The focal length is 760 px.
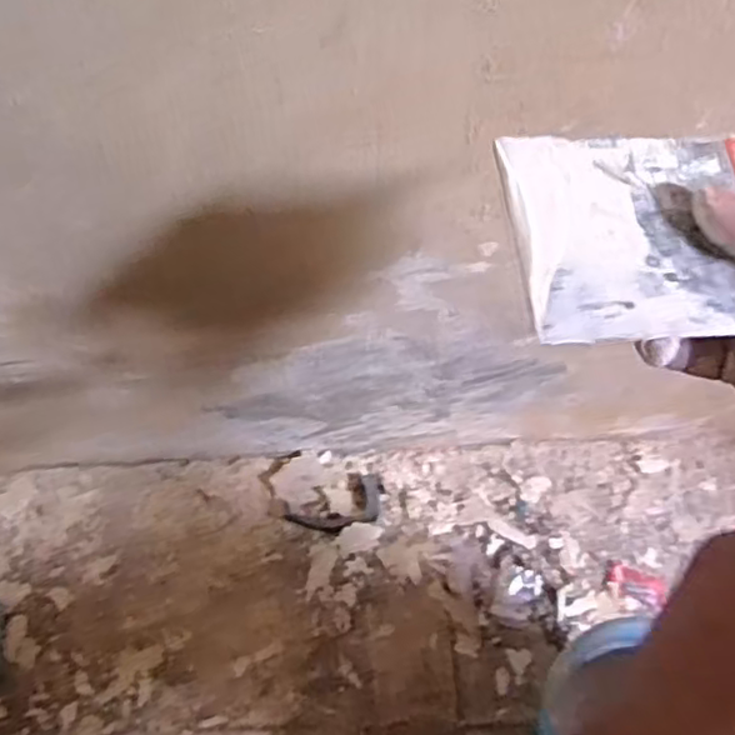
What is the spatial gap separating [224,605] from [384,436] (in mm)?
209

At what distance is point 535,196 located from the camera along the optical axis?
0.27 m

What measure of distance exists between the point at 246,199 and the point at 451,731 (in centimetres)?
48.3

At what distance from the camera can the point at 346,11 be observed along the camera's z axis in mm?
303

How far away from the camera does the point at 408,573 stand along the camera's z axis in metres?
0.71

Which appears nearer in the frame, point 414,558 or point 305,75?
point 305,75

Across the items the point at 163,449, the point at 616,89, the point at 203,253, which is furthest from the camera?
the point at 163,449

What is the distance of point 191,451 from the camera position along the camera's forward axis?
746 mm

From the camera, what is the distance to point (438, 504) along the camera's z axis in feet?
2.40

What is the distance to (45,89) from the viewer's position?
326 millimetres

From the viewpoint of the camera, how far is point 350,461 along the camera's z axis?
0.75 m

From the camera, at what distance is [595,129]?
377 millimetres

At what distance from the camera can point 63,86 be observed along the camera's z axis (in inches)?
12.78

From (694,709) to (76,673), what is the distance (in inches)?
22.98

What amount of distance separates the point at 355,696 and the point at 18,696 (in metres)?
0.29

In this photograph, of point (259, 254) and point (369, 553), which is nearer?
point (259, 254)

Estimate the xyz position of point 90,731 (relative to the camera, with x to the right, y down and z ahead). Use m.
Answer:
(-0.236, 0.305, 0.657)

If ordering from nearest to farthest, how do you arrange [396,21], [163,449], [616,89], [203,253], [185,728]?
[396,21]
[616,89]
[203,253]
[185,728]
[163,449]

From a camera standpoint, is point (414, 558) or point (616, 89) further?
point (414, 558)

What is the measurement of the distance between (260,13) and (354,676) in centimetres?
55.6

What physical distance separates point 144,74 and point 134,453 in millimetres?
496

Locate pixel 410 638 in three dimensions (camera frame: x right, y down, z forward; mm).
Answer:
(35, 231, 689)

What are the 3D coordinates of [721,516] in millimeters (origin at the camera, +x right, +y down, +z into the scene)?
(317, 131, 733)
